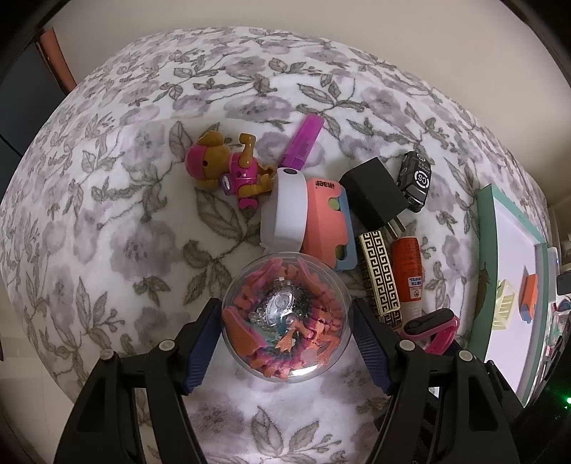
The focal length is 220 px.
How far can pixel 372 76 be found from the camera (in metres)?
0.244

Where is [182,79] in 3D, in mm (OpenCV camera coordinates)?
(-146, -238, 221)

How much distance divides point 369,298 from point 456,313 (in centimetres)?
10.9

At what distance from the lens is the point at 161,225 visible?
6.46 inches

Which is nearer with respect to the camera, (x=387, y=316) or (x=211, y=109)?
(x=387, y=316)

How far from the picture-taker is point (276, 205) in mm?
128

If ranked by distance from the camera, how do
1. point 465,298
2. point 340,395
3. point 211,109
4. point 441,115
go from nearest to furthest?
point 340,395 → point 465,298 → point 211,109 → point 441,115

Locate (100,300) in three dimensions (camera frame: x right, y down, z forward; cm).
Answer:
(-16.6, 5.0, 14.1)

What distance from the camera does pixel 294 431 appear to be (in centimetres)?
12.7

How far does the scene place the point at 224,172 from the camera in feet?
0.510

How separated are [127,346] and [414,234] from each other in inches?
10.73

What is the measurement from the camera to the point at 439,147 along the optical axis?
21.2 cm

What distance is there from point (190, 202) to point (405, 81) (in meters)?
0.386

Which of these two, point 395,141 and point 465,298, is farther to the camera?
point 395,141

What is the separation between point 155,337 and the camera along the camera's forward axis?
14.0 cm

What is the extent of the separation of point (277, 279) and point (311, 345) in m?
0.038

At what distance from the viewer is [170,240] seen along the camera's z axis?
0.161 meters

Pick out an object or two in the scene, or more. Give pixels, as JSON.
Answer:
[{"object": "clear ball", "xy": [284, 318]}]
